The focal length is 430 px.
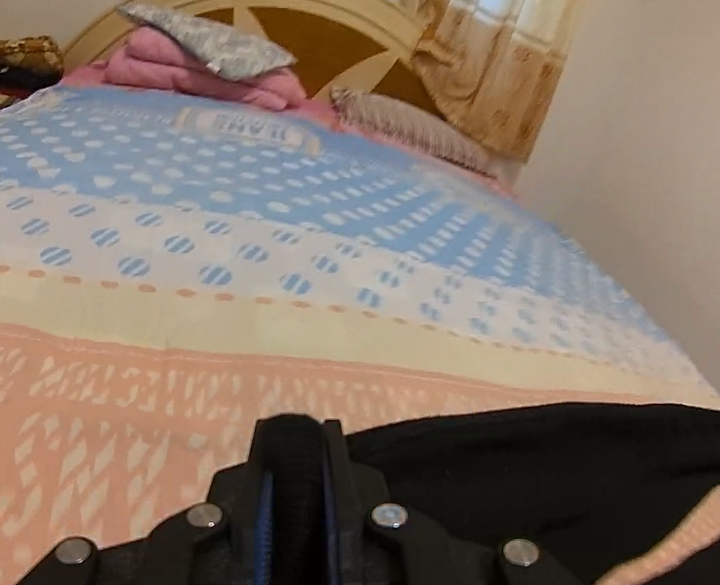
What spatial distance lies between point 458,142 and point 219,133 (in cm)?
106.0

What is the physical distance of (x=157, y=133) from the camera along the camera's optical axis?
2.062ft

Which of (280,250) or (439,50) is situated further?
(439,50)

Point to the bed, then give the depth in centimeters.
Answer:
(99, 337), 23.6 centimeters

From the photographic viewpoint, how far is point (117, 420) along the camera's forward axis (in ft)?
0.640

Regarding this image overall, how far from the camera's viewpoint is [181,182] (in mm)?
485

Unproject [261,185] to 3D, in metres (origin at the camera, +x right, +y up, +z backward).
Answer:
(-0.132, 0.148, -0.565)

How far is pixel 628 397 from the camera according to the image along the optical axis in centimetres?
47.3

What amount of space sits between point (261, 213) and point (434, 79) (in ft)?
4.686

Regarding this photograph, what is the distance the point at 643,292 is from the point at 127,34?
2287 millimetres

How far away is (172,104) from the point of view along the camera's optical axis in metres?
0.838

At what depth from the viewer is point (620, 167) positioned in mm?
1795

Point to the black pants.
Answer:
(555, 456)

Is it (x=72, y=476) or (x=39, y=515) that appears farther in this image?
(x=72, y=476)

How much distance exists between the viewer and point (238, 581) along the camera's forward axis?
0.060 metres

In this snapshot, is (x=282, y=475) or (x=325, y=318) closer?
(x=282, y=475)

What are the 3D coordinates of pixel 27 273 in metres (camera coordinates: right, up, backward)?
(-0.245, 0.019, -0.250)

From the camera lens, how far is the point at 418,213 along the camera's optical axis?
740mm

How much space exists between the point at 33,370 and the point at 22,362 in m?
0.011
